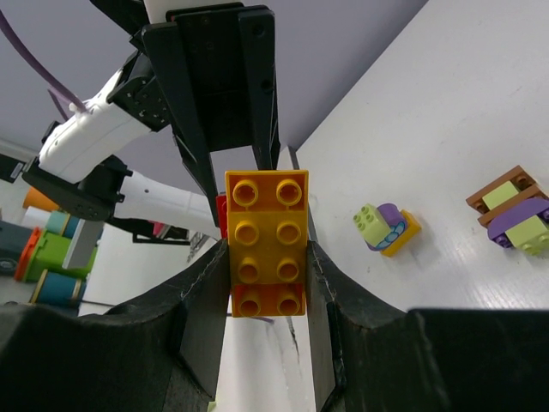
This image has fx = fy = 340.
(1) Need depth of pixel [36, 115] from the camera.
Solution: 27.4 inches
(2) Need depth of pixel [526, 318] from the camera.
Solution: 1.3 inches
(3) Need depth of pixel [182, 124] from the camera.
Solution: 8.0 inches
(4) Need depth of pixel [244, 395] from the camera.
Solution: 26.1 inches
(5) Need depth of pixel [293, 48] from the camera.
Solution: 27.3 inches
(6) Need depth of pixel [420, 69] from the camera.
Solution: 22.0 inches
